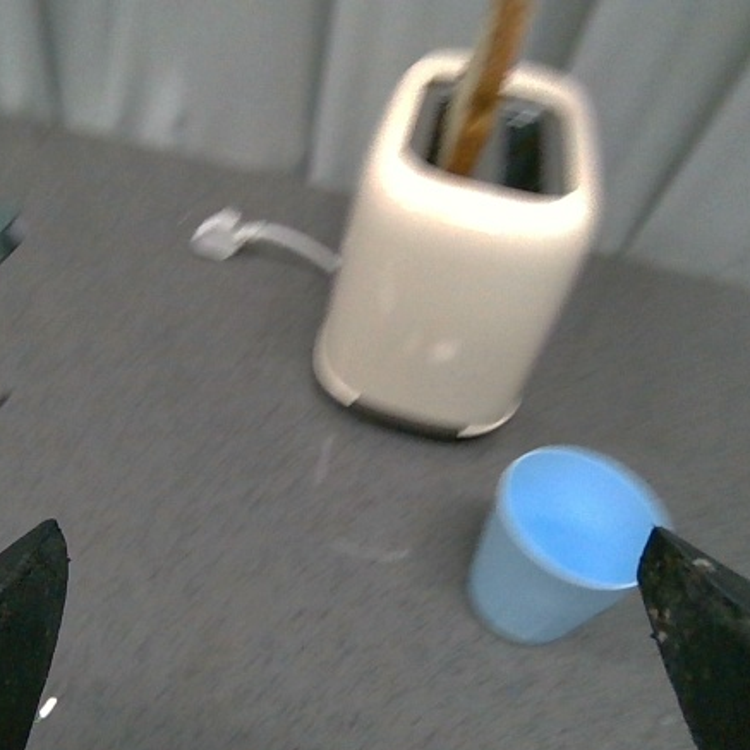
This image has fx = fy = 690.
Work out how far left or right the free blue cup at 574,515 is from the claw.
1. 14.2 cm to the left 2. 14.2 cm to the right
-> 2
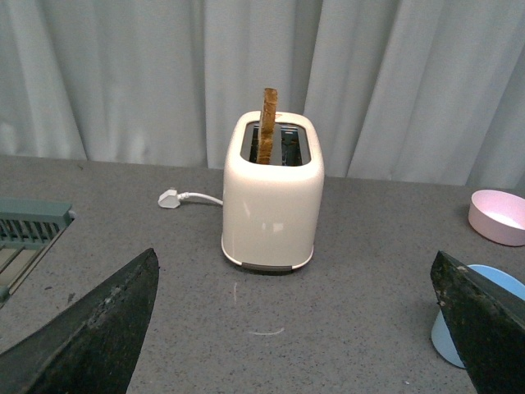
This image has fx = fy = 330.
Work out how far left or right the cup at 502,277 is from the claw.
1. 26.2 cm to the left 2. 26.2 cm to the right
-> 2
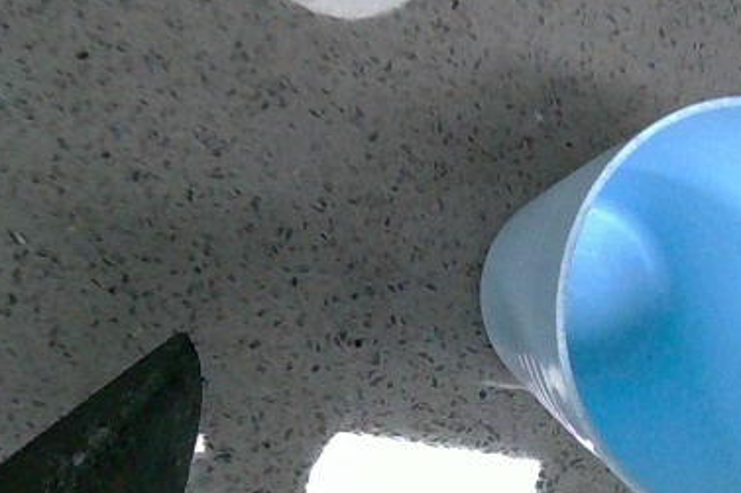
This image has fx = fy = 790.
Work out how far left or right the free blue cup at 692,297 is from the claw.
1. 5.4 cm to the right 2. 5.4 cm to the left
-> 1
